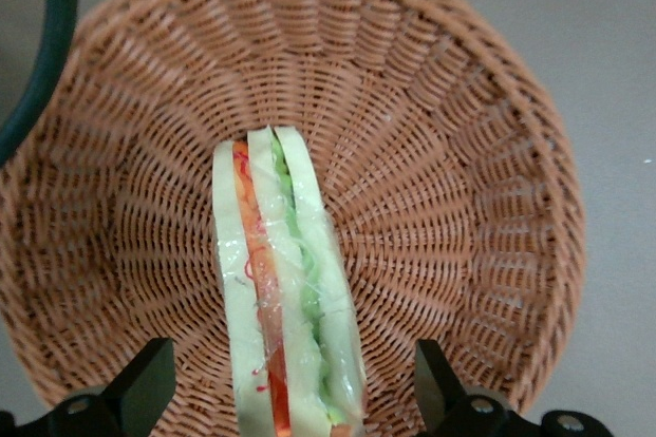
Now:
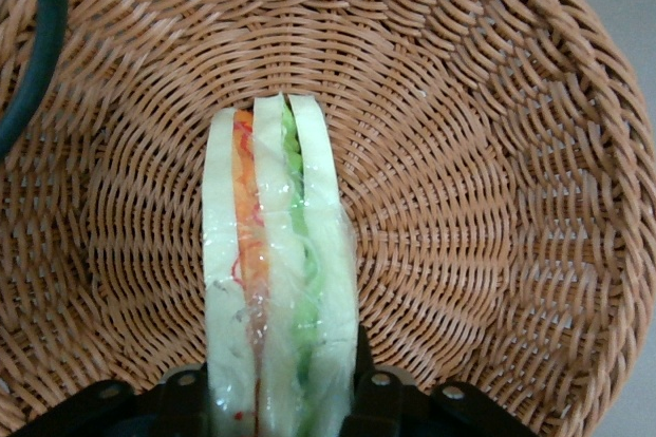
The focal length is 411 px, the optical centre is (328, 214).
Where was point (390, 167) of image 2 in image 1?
[363, 180]
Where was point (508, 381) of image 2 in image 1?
[474, 356]
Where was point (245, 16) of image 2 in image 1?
[238, 62]
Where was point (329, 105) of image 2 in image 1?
[310, 132]
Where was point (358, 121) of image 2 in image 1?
[335, 144]
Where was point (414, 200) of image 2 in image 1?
[385, 206]
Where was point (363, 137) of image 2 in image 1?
[340, 157]
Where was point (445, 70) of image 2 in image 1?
[406, 97]
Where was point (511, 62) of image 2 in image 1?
[457, 90]
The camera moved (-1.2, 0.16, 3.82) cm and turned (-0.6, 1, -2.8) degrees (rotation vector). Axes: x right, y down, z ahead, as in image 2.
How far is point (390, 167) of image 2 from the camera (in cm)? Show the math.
Match in image 1: (363, 180)
Lens distortion: small
Without the rotation = (363, 180) rotated by (0.6, -1, 2.8) degrees = (358, 177)
Parallax in x = 358 - 390 = -32 px
Pixels from centre = 358 - 328 = 30 px
Depth = (focal length × move right - pixels from centre × move ahead) / parallax = (411 × (-1.2) - 30 × 3.82) / (-32) = (-493.2 - 114.6) / (-32) = -607.8 / (-32) = 19.0 cm
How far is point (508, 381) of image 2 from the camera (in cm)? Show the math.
Match in image 1: (474, 356)
Lens distortion: small
Without the rotation = (474, 356) rotated by (0.6, -1, 2.8) degrees = (459, 357)
Parallax in x = 459 - 508 = -49 px
Pixels from centre = 459 - 328 = 131 px
Depth = (focal length × move right - pixels from centre × move ahead) / parallax = (411 × (-1.2) - 131 × 3.82) / (-49) = (-493.2 - 500.42) / (-49) = -993.62 / (-49) = 20.3 cm
